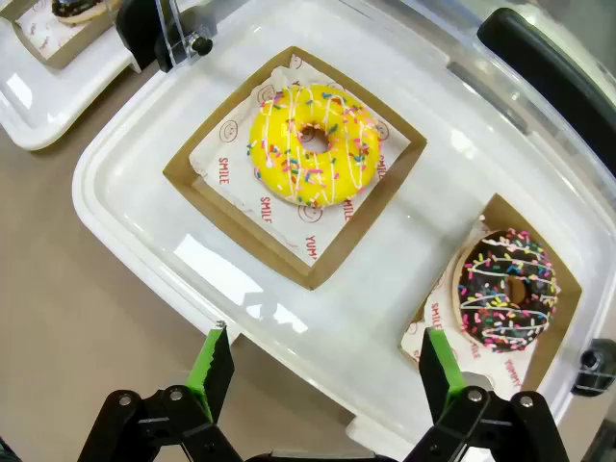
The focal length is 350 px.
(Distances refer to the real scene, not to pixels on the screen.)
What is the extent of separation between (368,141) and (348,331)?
0.446 feet

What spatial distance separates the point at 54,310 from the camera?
0.22 metres

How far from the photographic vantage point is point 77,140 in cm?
24.8

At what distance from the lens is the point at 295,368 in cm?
22.2

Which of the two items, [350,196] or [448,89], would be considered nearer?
[350,196]

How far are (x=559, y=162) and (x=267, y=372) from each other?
34.0 centimetres

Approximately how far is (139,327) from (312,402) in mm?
140

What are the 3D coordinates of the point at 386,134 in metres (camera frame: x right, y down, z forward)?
(0.056, -0.080, 0.254)

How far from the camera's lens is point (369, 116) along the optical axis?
0.789 feet

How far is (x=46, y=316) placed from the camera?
0.729 ft

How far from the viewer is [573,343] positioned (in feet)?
0.84

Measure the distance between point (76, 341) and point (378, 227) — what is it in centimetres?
25.5

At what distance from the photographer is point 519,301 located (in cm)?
23.0

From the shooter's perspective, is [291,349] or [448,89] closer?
[291,349]

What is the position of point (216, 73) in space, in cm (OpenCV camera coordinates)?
(-8.3, -14.1, 26.8)

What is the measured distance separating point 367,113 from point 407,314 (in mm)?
152

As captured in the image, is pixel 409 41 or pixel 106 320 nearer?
pixel 106 320

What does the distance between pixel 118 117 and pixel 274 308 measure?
0.19m

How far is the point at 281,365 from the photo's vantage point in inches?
9.48

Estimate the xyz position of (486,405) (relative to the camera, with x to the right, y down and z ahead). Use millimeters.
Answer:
(50, 48, 83)

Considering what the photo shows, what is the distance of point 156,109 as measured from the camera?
0.802 feet
